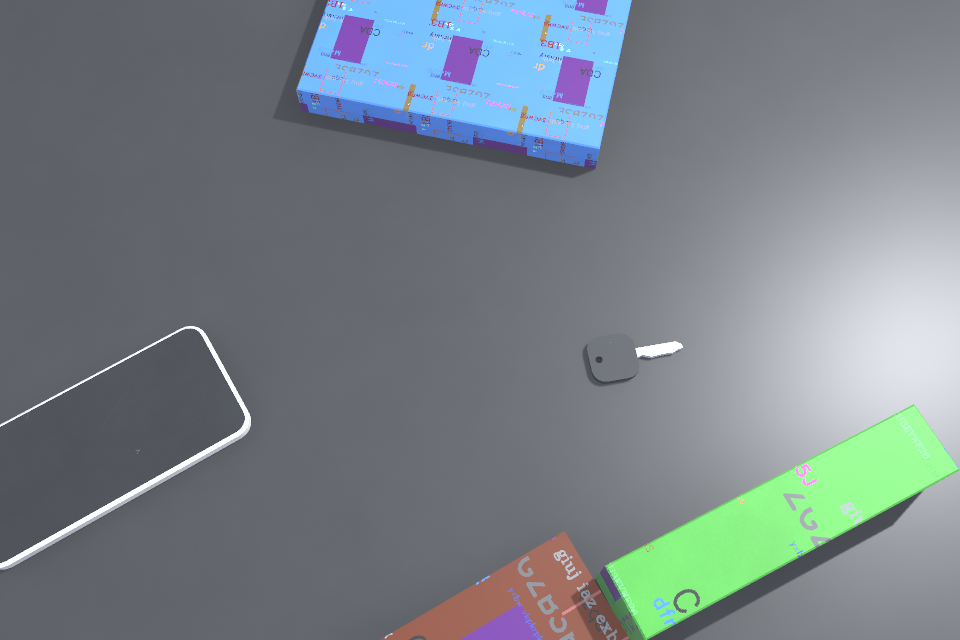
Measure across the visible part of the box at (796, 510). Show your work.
Physical size ~ 17.9 cm
Edges: (613, 609), (935, 436)
Apparent size = sqrt((935 - 613)**2 + (609 - 436)**2) = 366 px
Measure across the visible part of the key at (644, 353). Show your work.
Physical size ~ 5.2 cm
Edges: (589, 362), (682, 347)
Apparent size = sqrt((682 - 589)**2 + (362 - 347)**2) = 94 px
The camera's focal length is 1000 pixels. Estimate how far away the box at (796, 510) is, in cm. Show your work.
Distance = focal length * physical size / apparent size = 1000 * 17.9 / 366 = 48.9 cm
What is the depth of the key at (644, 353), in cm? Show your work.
Distance = focal length * physical size / apparent size = 1000 * 5.2 / 94 = 55.3 cm
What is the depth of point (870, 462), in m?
0.485
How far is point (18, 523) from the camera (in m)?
0.509
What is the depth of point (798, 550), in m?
0.469
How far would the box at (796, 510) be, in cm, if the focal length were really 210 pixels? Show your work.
Distance = focal length * physical size / apparent size = 210 * 17.9 / 366 = 10.3 cm
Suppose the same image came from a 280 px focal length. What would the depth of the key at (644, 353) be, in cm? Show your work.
Distance = focal length * physical size / apparent size = 280 * 5.2 / 94 = 15.5 cm
